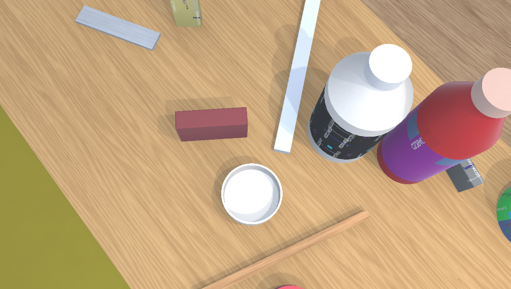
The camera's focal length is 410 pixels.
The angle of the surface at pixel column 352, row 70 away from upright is 36 degrees.
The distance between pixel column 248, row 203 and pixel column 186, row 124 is 10 cm.
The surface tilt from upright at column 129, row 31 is 90 degrees.
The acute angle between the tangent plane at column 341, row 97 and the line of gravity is 36 degrees.
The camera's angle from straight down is 17 degrees.
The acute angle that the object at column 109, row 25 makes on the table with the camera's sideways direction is 21 degrees.
